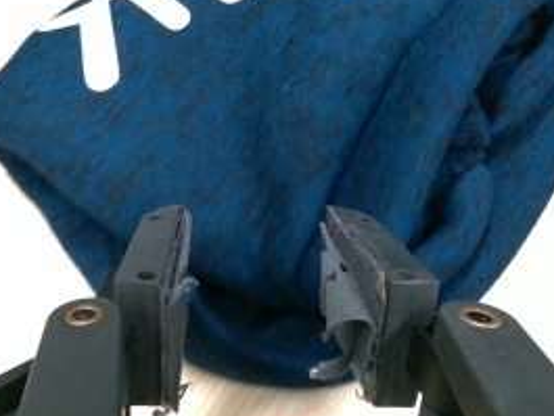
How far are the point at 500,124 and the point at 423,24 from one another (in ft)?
0.139

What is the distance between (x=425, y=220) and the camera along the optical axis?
0.147 m

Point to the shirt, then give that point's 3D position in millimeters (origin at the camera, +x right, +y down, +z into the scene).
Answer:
(316,128), at (11, -23, 138)

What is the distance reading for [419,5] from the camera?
0.155 m

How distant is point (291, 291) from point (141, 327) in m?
0.051

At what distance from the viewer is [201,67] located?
0.470ft

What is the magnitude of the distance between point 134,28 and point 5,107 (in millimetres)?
48

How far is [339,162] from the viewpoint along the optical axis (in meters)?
0.140

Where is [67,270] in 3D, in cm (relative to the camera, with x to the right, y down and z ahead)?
(-7.1, 2.1, 14.6)

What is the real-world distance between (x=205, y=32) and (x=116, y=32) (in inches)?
1.13

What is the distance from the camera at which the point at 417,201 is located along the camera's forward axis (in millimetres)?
121

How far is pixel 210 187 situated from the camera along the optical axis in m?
0.133

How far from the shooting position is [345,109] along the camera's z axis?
0.464 ft

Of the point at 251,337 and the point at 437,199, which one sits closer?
the point at 251,337

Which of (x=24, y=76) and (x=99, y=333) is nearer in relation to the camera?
(x=99, y=333)

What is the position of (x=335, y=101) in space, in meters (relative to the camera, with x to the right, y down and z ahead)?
(0.017, -0.032, 0.141)

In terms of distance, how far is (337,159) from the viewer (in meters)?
0.139
